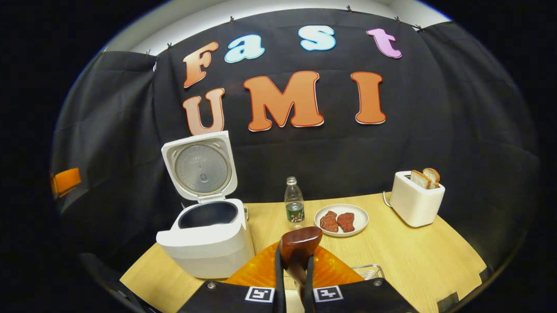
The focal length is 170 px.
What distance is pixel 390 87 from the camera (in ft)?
2.024

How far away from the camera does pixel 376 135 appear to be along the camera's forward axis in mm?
693

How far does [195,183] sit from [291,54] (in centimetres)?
77.7

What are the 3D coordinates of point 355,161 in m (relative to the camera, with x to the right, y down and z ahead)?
(0.375, 0.022, 0.740)

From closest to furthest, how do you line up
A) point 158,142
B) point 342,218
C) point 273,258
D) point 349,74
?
1. point 273,258
2. point 342,218
3. point 349,74
4. point 158,142

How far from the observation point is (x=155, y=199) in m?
0.801

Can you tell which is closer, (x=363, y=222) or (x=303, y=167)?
(x=363, y=222)

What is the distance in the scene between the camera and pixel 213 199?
53.3 centimetres

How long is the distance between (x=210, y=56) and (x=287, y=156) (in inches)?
32.25

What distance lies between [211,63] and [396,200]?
3.907 feet

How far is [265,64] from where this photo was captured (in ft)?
2.318

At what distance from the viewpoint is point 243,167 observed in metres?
0.854

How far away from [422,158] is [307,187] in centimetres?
68.9

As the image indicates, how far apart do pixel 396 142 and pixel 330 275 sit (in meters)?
0.846

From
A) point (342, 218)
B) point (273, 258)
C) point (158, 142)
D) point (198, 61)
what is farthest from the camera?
point (158, 142)

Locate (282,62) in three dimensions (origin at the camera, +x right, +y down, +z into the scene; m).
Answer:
(0.005, -0.532, 0.691)

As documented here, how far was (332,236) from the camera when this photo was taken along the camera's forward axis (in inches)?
17.78

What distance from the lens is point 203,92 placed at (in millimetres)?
795

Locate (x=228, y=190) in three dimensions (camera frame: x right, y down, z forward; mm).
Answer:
(-175, 131, 543)

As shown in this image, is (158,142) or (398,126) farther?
(158,142)

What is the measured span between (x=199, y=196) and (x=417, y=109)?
1108 millimetres

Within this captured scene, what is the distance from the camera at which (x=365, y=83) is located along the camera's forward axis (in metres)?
0.643

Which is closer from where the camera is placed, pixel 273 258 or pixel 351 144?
pixel 273 258
